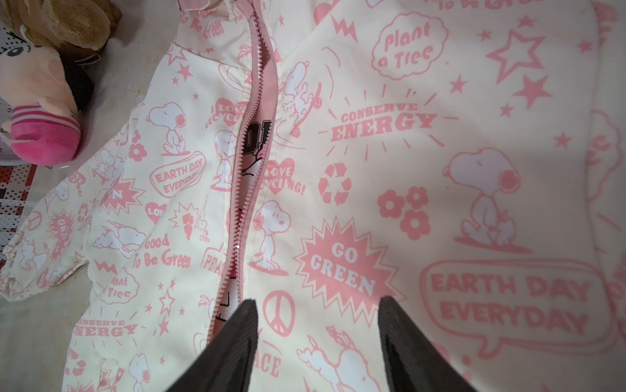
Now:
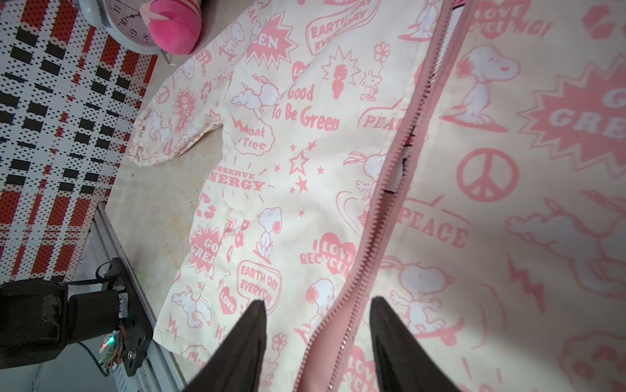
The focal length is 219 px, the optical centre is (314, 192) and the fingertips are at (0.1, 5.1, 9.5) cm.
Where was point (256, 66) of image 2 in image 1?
[106, 214]
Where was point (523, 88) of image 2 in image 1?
[295, 237]
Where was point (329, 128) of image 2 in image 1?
[184, 265]
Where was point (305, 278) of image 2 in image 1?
out of view
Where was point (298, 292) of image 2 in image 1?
out of view
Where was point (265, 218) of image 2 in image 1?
[134, 367]
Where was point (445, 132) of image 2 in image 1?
[252, 276]
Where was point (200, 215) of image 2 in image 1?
[68, 373]
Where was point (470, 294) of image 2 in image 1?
out of view
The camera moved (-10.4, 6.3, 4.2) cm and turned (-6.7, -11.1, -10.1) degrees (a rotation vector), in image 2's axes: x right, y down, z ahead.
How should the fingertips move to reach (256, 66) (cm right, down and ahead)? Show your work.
Same point in image 1: (106, 214)
Lens distortion: small, but non-square pixels can throw off triangulation
Depth by eye: about 24.1 cm
Right of the camera: about -6.4 cm
Down from the camera: about -12.9 cm
From the fingertips = (right, down, depth) - fingertips = (-6.4, -12.9, 24.1) - (0.1, 5.1, 9.5) = (-6.5, -18.0, 14.6) cm
Is that point where the fingertips would close? no
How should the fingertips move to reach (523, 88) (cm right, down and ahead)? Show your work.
Same point in image 1: (295, 237)
Lens distortion: small
Without the rotation = (295, 237) rotated by (6.7, 11.1, 10.1) degrees = (332, 211)
Shift in x = 332 - 523 = -191 px
Pixels from centre = 332 - 314 = 18 px
Depth = (focal length * move right - pixels from centre * move ahead) / shift = (219 * (-10.4) - 18 * 4.2) / (-191) = (-2277.6 - 75.6) / (-191) = -2353.2 / (-191) = 12.3 cm
Right of the camera: about 11.7 cm
Down from the camera: about -5.5 cm
From the fingertips = (right, down, depth) - fingertips = (11.7, -5.5, 12.3) - (0.1, 5.1, 9.5) = (11.6, -10.6, 2.8) cm
Is that point where the fingertips would close? no
